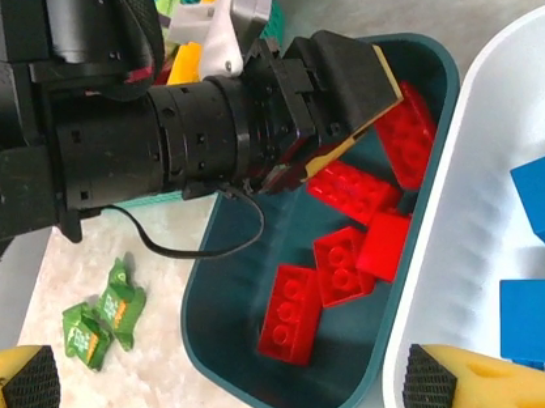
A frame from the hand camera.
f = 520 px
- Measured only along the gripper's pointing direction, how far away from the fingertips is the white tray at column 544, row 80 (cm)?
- 23.0 cm.
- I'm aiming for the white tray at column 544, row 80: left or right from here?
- Right.
